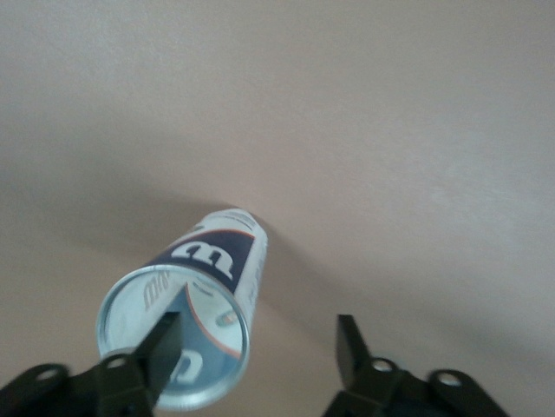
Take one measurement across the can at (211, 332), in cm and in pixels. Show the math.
Physical size ≈ 7.8 cm
Edges: (156, 257), (242, 375)
Size in the image = √((242 - 156)² + (375 - 257)²) = 146 px
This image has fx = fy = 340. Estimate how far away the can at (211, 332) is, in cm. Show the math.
Depth = focal length × physical size / size in the image = 340 × 7.8 / 146 = 18.2 cm
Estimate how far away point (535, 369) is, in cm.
38.5
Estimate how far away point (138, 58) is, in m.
0.337
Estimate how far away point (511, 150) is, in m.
0.346
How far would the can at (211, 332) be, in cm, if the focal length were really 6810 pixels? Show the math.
Depth = focal length × physical size / size in the image = 6810 × 7.8 / 146 = 363.8 cm
